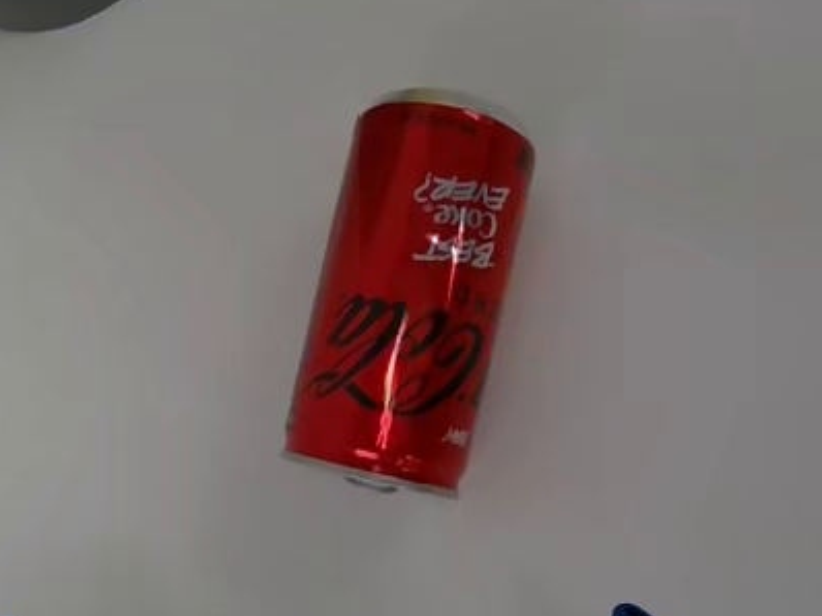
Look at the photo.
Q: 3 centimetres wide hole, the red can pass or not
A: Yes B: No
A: B
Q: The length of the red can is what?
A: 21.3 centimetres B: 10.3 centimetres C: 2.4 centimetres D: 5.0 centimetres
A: B
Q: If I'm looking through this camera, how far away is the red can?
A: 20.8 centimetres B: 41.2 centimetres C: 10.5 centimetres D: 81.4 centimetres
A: A
